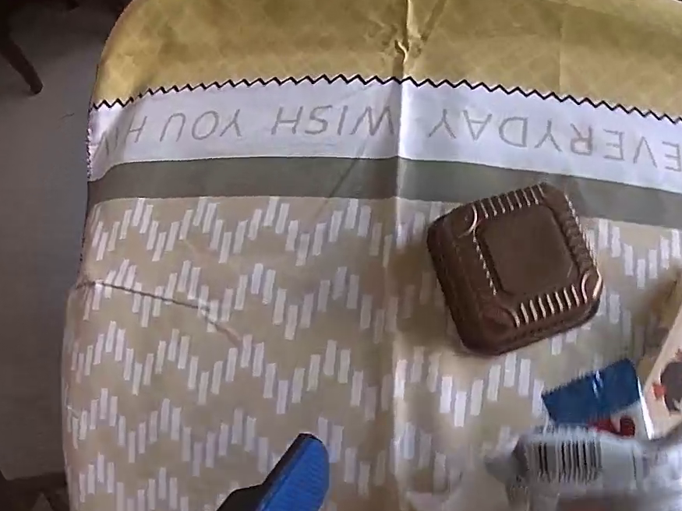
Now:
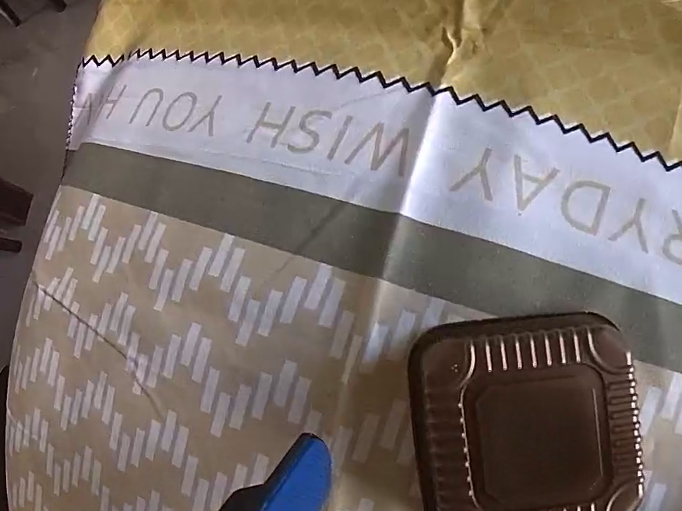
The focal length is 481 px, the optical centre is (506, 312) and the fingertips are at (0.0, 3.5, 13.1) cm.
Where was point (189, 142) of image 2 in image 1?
[222, 143]
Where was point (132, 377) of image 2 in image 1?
[205, 321]
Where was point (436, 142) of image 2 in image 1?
[410, 111]
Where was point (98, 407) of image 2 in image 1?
[173, 358]
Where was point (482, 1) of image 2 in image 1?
[419, 19]
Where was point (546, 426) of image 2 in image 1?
[529, 241]
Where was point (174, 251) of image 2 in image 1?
[229, 218]
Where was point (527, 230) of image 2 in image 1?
[482, 151]
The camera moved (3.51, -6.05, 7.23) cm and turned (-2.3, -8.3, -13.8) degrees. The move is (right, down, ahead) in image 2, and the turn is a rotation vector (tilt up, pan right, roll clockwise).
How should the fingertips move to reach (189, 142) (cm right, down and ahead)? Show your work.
Same point in image 1: (222, 143)
Lens distortion: too large to triangulate
Estimated depth ≈ 15.5 cm
Right of the camera ≈ -12.9 cm
Down from the camera ≈ -6.9 cm
From the fingertips = (right, down, depth) − fingertips = (-12.9, -6.9, 15.5) − (0.0, 3.5, 13.1) = (-12.9, -10.4, 2.4) cm
Is that point where the fingertips would close? no
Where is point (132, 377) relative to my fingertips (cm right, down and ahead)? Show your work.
Same point in image 1: (205, 321)
Lens distortion: too large to triangulate
Estimated depth ≈ 14.4 cm
Right of the camera ≈ -14.6 cm
Down from the camera ≈ 2.5 cm
From the fingertips = (right, down, depth) − fingertips = (-14.6, 2.5, 14.4) − (0.0, 3.5, 13.1) = (-14.6, -1.0, 1.3) cm
Is that point where the fingertips would close? no
